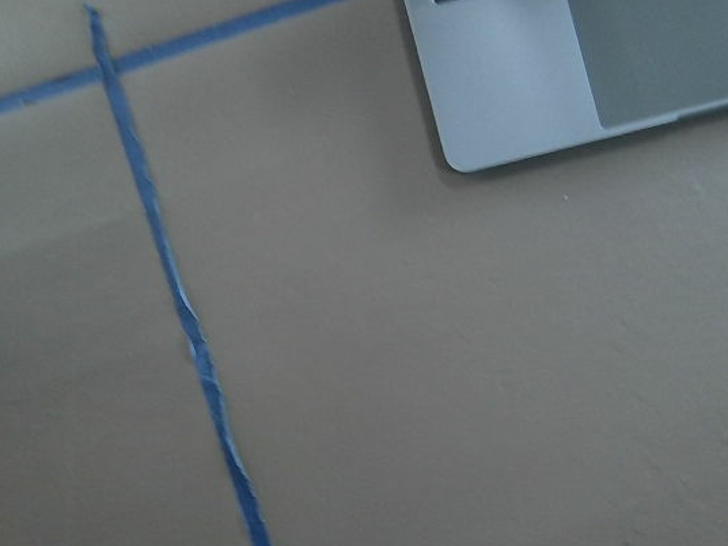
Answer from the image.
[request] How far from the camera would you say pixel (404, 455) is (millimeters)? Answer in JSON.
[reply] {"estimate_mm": 337}
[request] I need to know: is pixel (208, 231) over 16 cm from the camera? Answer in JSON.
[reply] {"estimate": true}
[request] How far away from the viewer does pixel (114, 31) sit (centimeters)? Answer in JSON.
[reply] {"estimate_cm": 35.0}
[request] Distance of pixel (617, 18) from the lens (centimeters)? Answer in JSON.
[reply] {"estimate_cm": 34.9}
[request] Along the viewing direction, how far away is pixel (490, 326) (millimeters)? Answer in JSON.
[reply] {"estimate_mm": 342}
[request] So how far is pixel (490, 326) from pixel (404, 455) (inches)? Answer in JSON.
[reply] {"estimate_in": 3.3}
